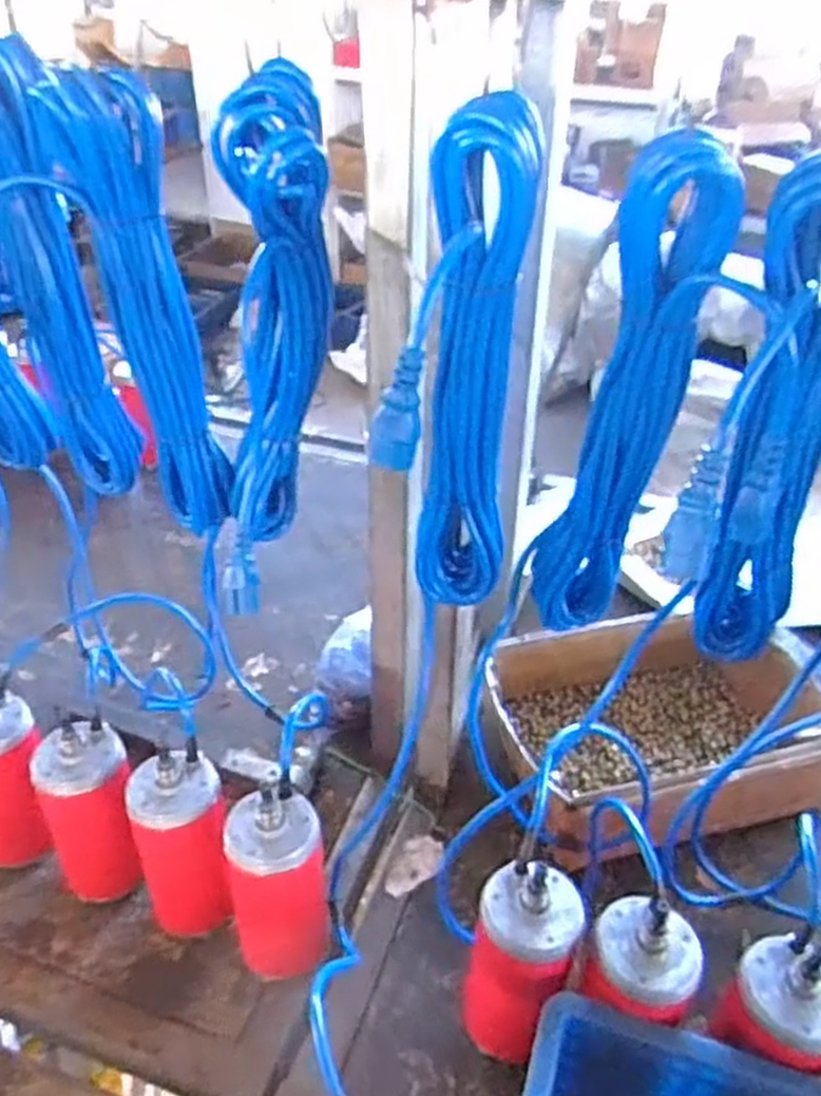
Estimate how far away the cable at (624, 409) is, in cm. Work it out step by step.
Edges: (705, 134), (546, 628)
Actual size ≈ 33.1 cm
Size in the image = √((705 - 546)² + (628 - 134)²) = 519 px
Focal length ≈ 840 px
Depth = focal length · actual size / size in the image = 840 · 33.1 / 519 = 53.6 cm
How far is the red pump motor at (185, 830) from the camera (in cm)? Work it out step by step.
Edges: (161, 749), (205, 936)
Actual size ≈ 17.0 cm
Size in the image = √((205 - 161)² + (936 - 749)²) = 192 px
Depth = focal length · actual size / size in the image = 840 · 17.0 / 192 = 74.4 cm
